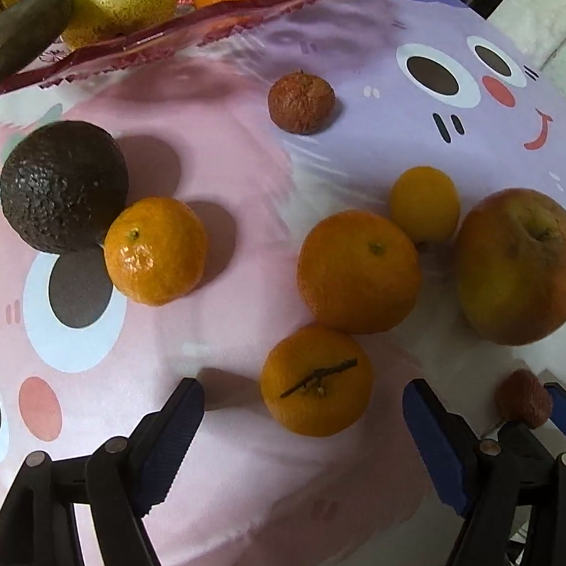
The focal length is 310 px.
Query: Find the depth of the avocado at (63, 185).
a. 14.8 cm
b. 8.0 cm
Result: b. 8.0 cm
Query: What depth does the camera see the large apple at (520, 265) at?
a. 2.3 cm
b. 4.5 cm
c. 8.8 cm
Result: c. 8.8 cm
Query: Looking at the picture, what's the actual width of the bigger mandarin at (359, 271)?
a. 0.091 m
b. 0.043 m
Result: b. 0.043 m
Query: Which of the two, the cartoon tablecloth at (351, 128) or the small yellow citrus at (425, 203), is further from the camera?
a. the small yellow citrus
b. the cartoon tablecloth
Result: b. the cartoon tablecloth
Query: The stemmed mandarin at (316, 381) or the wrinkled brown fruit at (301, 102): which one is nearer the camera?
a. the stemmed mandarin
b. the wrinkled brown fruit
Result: a. the stemmed mandarin
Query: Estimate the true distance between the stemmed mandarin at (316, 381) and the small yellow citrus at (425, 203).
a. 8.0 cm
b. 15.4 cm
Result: a. 8.0 cm
